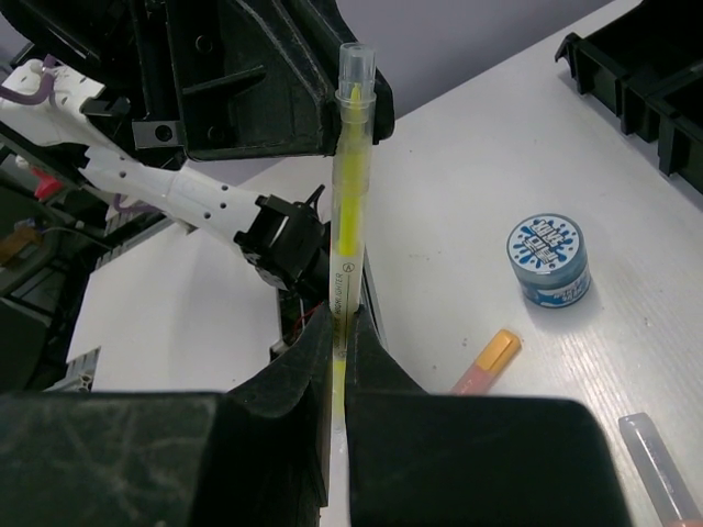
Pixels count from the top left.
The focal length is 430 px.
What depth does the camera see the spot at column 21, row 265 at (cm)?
222.7
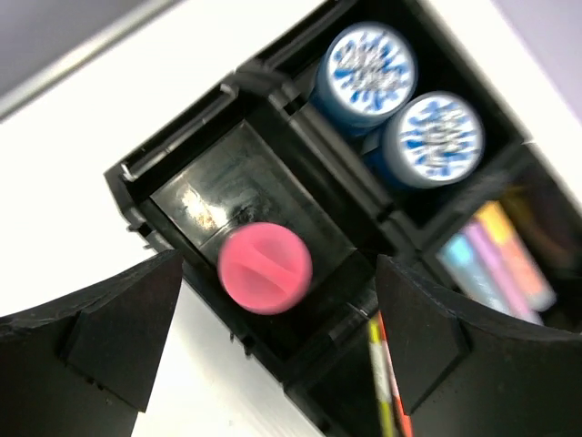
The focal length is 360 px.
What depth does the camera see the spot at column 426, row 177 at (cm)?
24.2
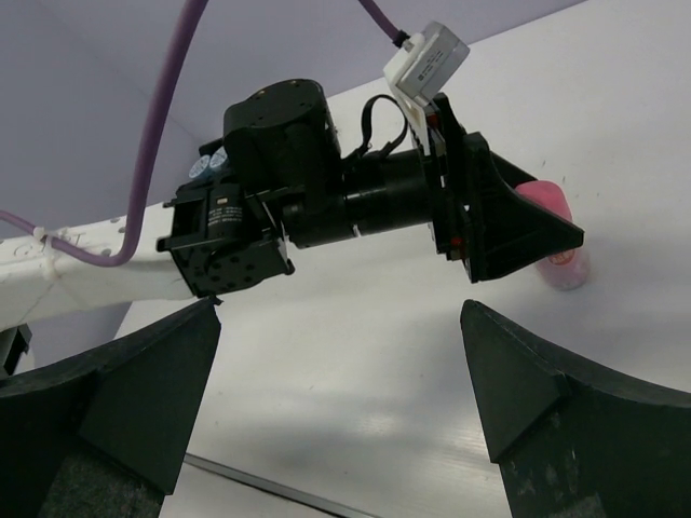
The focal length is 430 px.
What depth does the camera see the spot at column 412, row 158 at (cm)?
29.1
